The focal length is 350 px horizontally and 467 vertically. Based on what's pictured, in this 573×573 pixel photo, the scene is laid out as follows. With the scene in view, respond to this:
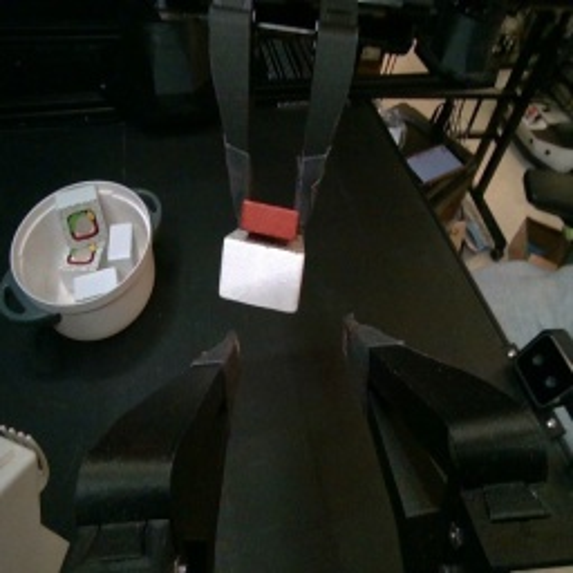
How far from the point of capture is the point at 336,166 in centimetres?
50.3

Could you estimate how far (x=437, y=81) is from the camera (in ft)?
2.139

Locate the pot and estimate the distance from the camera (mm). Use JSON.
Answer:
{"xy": [27, 242], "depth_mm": 312}

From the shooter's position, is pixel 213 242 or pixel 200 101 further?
pixel 200 101

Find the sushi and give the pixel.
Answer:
(265,256)

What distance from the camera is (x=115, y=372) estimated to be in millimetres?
316

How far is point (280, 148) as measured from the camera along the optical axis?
50.9 cm

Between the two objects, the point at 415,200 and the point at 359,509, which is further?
the point at 415,200

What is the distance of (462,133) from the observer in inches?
61.76

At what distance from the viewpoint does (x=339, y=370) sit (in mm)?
345

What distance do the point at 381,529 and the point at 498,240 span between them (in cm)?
165.9

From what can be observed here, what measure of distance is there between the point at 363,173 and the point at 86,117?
1.298 ft

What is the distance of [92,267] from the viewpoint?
0.337 meters

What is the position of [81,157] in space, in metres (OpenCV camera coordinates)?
(-0.264, -0.127, 0.447)

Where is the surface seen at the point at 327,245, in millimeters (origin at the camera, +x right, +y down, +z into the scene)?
(49, -40, 426)

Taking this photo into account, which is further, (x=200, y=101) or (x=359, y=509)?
(x=200, y=101)

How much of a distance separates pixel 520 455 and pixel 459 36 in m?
0.675

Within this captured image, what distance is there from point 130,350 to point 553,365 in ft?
1.300

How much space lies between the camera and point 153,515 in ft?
0.227
